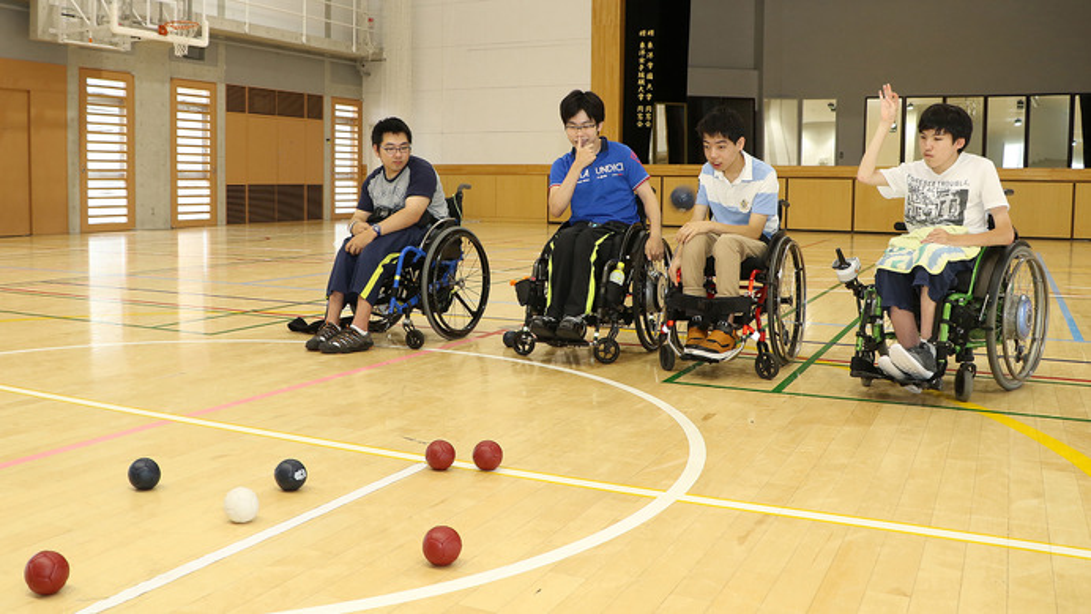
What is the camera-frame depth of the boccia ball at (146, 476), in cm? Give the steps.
Edges: (144, 457), (144, 491)
Real size parallel to the image plane ≈ 8.3 cm
Size in the image = 491 - 457 = 34 px
Focal length ≈ 1030 px
Distance = focal length * real size / size in the image = 1030 * 8.3 / 34 = 251.4 cm
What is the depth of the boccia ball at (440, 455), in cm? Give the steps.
Edges: (440, 439), (440, 471)
Real size parallel to the image plane ≈ 8.4 cm
Size in the image = 471 - 439 = 32 px
Distance = focal length * real size / size in the image = 1030 * 8.4 / 32 = 270.4 cm
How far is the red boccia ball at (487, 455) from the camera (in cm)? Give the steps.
Edges: (487, 440), (487, 471)
Real size parallel to the image plane ≈ 8.3 cm
Size in the image = 471 - 440 = 31 px
Distance = focal length * real size / size in the image = 1030 * 8.3 / 31 = 275.8 cm
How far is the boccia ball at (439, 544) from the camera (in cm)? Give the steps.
Edges: (442, 525), (442, 567)
Real size parallel to the image plane ≈ 8.2 cm
Size in the image = 567 - 525 = 42 px
Distance = focal length * real size / size in the image = 1030 * 8.2 / 42 = 201.1 cm
